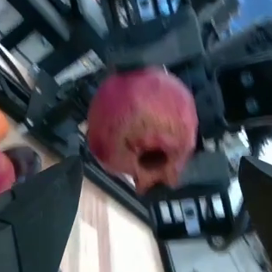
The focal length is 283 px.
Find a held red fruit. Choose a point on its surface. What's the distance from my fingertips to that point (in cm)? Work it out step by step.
Where the fingertips would meet: at (162, 168), depth ≈ 10.9 cm
Held red fruit: at (141, 131), depth ≈ 9.5 cm
Forward = object depth - fingertip depth = 9.5 - 10.9 = -1.4 cm
Right of the fingertips ≈ -0.9 cm
Down from the fingertips ≈ -1.5 cm
Straight-line distance = √(forward² + right² + down²) = √((-1.4)² + (-0.9)² + (-1.5)²) = 2.2 cm
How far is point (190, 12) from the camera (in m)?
0.17
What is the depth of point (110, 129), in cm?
9.8
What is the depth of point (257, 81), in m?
0.18
